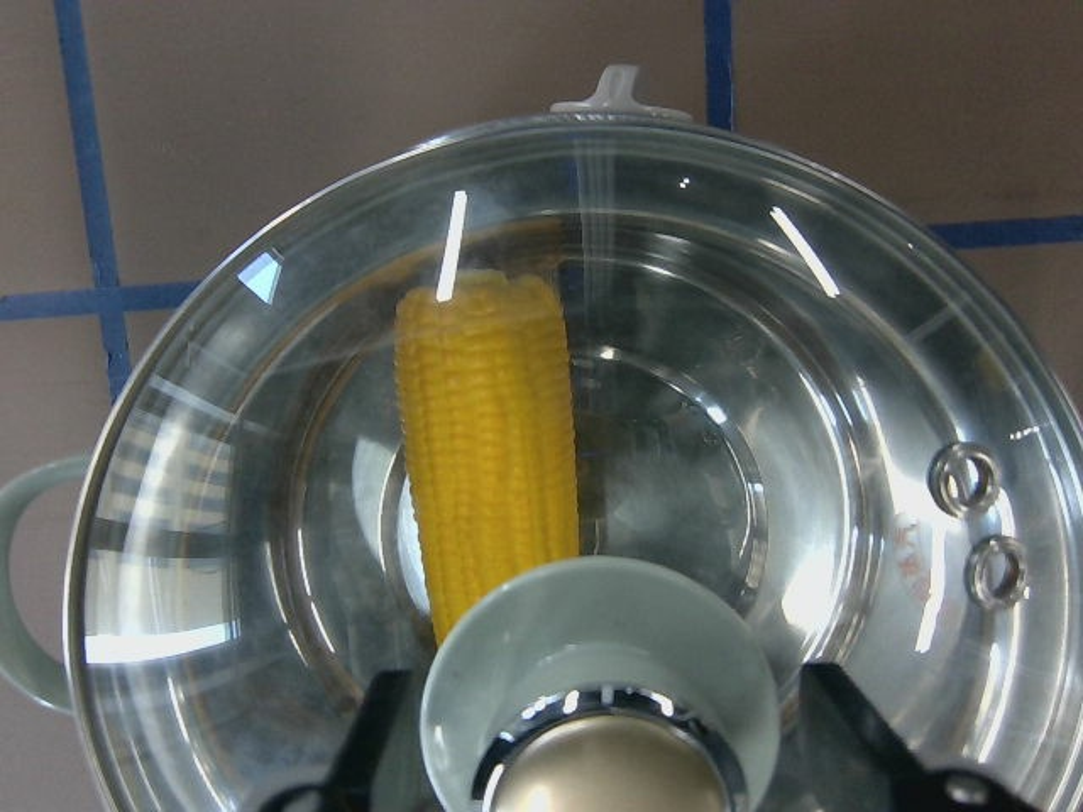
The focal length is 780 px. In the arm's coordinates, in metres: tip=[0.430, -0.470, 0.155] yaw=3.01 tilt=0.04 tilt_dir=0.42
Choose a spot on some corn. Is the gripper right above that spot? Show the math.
Corn: at (483, 381)
Spot straight below the gripper: (604, 694)
Gap right in the picture ≈ -0.030 m
Gap up in the picture ≈ 0.060 m
Picture right, in the arm's axes = (cos(yaw), sin(yaw)) = (cos(3.01), sin(3.01)) = (-0.991, 0.131)
Picture up, in the arm's axes = (-sin(yaw), cos(yaw)) = (-0.131, -0.991)
Move = gap right × picture right + gap up × picture up = -0.030 × (-0.991, 0.131) + 0.060 × (-0.131, -0.991) = (0.022, -0.063) m
New position = tip + move = (0.430, -0.470) + (0.022, -0.063) = (0.452, -0.533) m
Length of the move = √(0.022² + (-0.063)²) = 0.067 m
Lined up (within 0.02 m)? 0.067 ≥ 0.02, so no
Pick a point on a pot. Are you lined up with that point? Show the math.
Pot: at (821, 427)
Spot straight below the gripper: (604, 694)
Gap right in the picture ≈ 0.071 m
Gap up in the picture ≈ 0.042 m
Picture right, in the arm's axes = (cos(yaw), sin(yaw)) = (cos(3.01), sin(3.01)) = (-0.991, 0.131)
Picture up, in the arm's axes = (-sin(yaw), cos(yaw)) = (-0.131, -0.991)
Move = gap right × picture right + gap up × picture up = 0.071 × (-0.991, 0.131) + 0.042 × (-0.131, -0.991) = (-0.076, -0.032) m
New position = tip + move = (0.430, -0.470) + (-0.076, -0.032) = (0.354, -0.502) m
Length of the move = √((-0.076)² + (-0.032)²) = 0.082 m
Lined up (within 0.02 m)? 0.082 ≥ 0.02, so no
